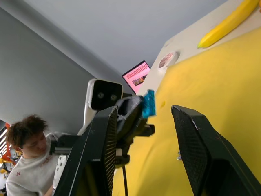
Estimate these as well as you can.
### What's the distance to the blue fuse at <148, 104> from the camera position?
12.0 cm.

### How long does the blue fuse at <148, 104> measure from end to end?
2.1 cm.

